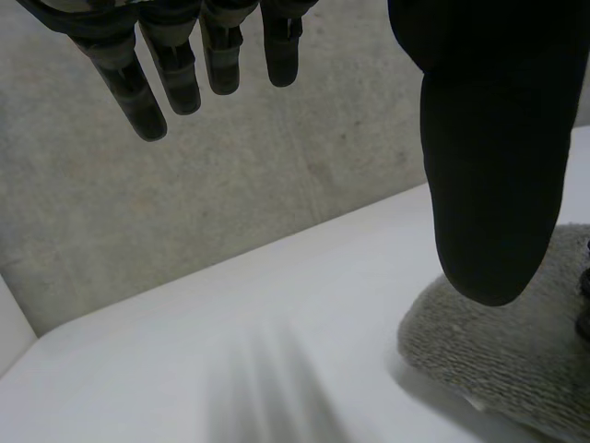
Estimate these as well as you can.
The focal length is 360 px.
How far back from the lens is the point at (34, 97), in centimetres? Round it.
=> That's 60 centimetres.
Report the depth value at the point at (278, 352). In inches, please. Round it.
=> It's about 14 inches away.
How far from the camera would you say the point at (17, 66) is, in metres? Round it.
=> It's 0.58 metres away.
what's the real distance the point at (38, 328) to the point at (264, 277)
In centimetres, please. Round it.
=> Approximately 44 centimetres.
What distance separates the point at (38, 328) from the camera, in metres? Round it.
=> It's about 0.65 metres away.
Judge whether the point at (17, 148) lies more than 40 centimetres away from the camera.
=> Yes
